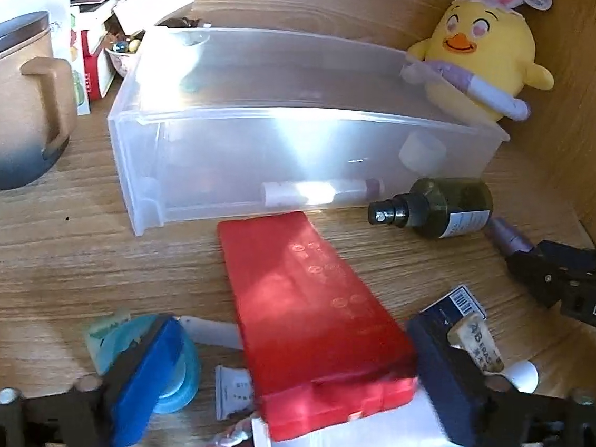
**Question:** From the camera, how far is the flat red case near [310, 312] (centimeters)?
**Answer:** 12

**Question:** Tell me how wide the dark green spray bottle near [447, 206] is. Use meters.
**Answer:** 0.04

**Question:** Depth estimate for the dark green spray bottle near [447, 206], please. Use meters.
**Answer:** 0.19

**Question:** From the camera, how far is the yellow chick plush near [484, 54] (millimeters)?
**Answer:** 282

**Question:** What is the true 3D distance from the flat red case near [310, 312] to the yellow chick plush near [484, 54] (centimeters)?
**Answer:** 35

